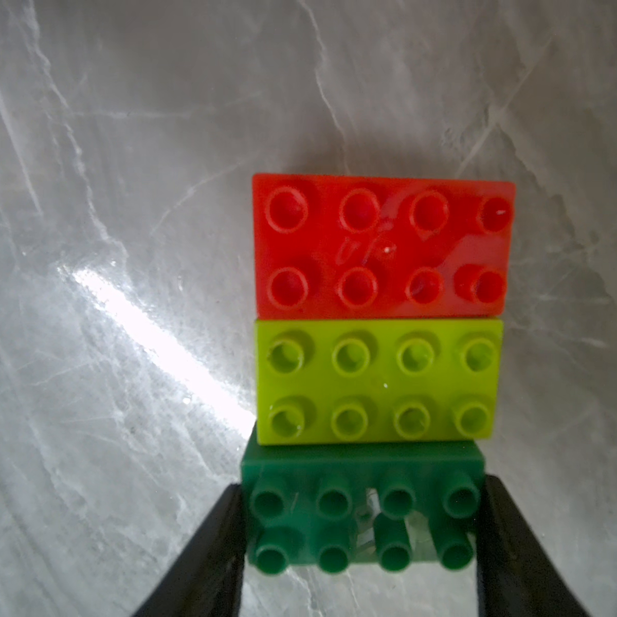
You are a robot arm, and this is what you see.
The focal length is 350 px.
Does the extended centerline of the gripper come within 3 centimetres of the red brick seen at column 383, row 245? Answer: nope
Looking down the gripper's axis, how far ahead of the tips is the lime brick seen at column 378, row 382, in cm? Answer: 0.9 centimetres
which way in the cam pic up or down so the jaws face the dark green brick seen at column 361, row 466 Answer: up
The red brick seen at column 383, row 245 — how far ahead of the fingertips along the approach axis, in cm? Answer: 1.8 centimetres
Determine the vertical component, in the gripper camera image, of the lime brick seen at column 378, row 382's offset from the gripper's pointing line. (in cm) Answer: 3.2 centimetres up
How far should the hand move laterally to line up with the lime brick seen at column 378, row 382, in cm? Answer: 1.0 centimetres to the right
